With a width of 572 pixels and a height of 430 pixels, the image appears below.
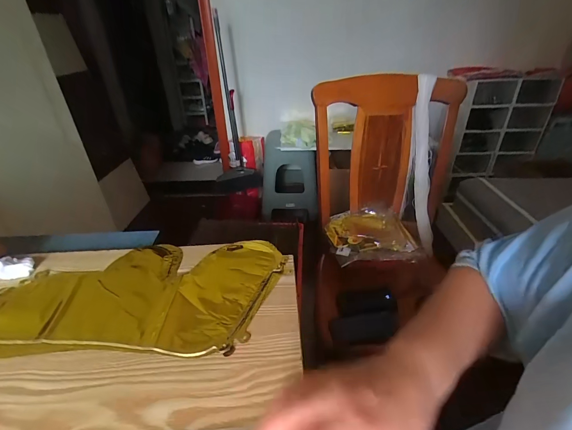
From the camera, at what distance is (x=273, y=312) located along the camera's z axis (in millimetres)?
420

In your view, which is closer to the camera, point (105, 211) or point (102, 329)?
point (102, 329)

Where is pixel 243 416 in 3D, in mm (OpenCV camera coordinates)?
(-44, 207, 310)

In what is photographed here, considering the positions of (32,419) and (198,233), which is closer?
(32,419)

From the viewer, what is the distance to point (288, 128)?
1.865m

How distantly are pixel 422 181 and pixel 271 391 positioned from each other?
37.99 inches

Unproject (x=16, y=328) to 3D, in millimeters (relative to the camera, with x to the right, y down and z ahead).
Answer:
(-368, 156, 410)

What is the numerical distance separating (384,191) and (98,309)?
97.7 cm

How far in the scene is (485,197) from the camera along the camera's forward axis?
1.433 meters

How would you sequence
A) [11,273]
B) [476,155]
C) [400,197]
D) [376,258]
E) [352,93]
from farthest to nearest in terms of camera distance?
[476,155] → [400,197] → [352,93] → [376,258] → [11,273]

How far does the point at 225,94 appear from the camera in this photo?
5.953ft

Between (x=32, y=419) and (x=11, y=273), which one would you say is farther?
(x=11, y=273)

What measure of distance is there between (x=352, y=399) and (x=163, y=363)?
251mm

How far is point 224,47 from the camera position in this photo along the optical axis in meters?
1.393

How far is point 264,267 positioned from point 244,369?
0.169 metres

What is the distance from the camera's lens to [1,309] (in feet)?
1.415

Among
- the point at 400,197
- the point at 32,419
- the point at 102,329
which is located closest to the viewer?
the point at 32,419

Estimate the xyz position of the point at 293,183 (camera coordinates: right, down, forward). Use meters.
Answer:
(0.053, -0.221, 2.081)

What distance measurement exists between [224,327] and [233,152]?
1.974 m

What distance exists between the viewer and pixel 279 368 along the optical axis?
352 millimetres

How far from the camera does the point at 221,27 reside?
1292 mm

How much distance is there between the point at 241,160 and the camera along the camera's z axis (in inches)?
84.52

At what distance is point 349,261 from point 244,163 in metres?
1.468
